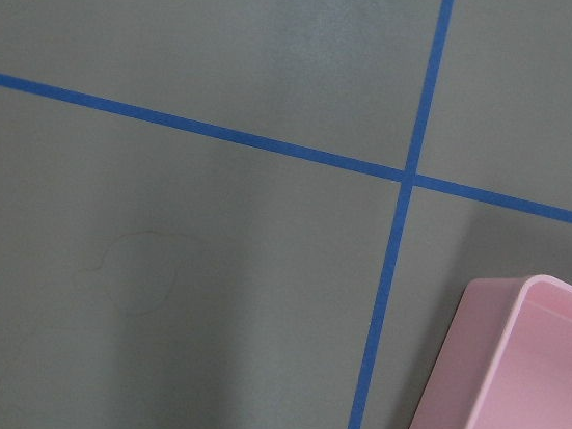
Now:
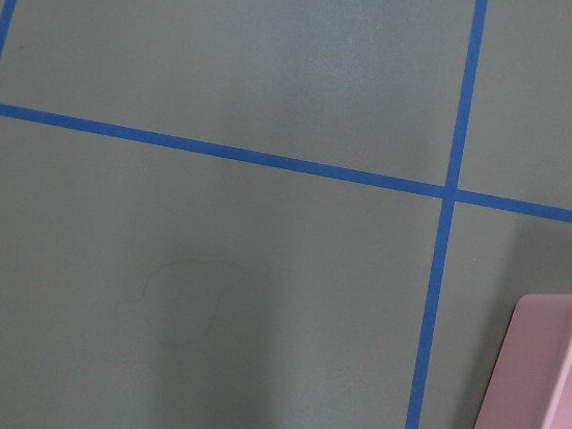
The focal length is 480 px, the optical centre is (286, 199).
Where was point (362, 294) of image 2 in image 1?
[318, 272]
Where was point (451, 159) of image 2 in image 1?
[411, 144]
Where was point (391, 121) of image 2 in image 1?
[356, 103]
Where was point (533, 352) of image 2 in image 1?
[475, 332]
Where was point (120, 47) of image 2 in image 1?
[88, 14]
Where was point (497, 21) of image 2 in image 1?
[465, 10]
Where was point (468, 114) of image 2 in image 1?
[431, 101]
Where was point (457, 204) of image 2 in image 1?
[415, 188]
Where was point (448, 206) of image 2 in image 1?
[406, 190]
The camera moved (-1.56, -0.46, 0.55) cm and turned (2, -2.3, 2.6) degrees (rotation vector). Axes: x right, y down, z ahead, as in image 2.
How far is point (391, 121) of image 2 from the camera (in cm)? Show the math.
In image 1: (356, 103)
Lens distortion: small
Without the rotation = (356, 103) rotated by (-2, 2.3, -2.6) degrees = (371, 116)
Disparity in x = 371 - 391 = -20 px
Pixels from centre = 371 - 286 = 85 px
Depth = (focal length × move right - pixels from centre × move ahead) / disparity = (480 × (-1.56) - 85 × 0.55) / (-20) = (-748.8 - 46.75) / (-20) = -795.55 / (-20) = 39.8 cm
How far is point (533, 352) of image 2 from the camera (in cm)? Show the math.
In image 1: (475, 332)
Lens distortion: small
Without the rotation = (475, 332) rotated by (-2, 2.3, -2.6) degrees = (506, 343)
Disparity in x = 506 - 533 = -27 px
Pixels from centre = 506 - 286 = 220 px
Depth = (focal length × move right - pixels from centre × move ahead) / disparity = (480 × (-1.56) - 220 × 0.55) / (-27) = (-748.8 - 121) / (-27) = -869.8 / (-27) = 32.2 cm
